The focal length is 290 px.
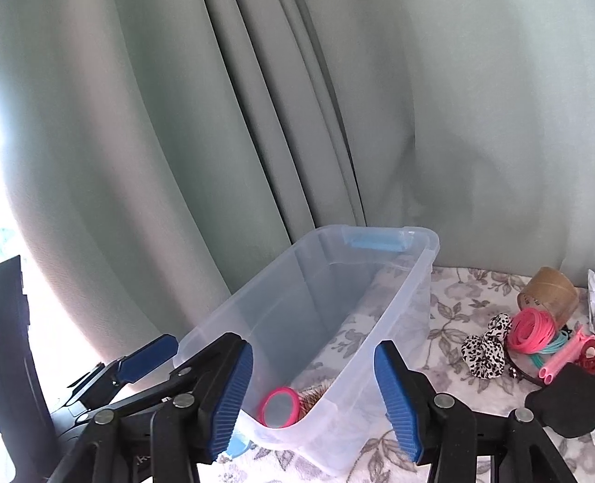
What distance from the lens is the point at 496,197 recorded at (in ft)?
1.104

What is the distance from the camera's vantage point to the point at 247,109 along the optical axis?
345 millimetres

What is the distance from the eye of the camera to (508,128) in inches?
10.64

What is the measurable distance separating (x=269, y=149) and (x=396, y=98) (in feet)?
0.654

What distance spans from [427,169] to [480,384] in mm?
331

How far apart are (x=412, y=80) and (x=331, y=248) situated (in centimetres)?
29.1

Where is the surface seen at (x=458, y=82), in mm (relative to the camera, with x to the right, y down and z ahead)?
(205, -214, 284)

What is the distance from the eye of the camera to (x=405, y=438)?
67 mm

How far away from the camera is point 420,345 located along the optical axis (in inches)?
15.53

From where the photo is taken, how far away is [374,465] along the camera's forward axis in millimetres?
259

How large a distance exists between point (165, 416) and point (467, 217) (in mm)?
462

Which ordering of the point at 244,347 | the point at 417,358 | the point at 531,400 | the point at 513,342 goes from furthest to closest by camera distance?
the point at 417,358
the point at 513,342
the point at 531,400
the point at 244,347

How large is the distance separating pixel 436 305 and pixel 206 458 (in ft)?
1.658

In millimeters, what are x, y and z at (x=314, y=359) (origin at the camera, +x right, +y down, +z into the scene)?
(27, 196, 442)

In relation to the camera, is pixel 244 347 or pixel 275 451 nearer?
pixel 244 347

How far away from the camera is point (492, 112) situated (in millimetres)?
275

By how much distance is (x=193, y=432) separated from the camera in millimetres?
62

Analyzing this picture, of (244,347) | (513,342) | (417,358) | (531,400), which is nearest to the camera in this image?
(244,347)

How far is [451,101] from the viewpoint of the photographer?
1.008 ft

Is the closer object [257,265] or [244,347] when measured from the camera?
[244,347]

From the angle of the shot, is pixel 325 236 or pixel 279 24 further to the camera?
pixel 325 236

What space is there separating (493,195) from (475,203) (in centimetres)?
3.4

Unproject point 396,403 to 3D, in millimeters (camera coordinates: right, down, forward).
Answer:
(34, 55, 80)
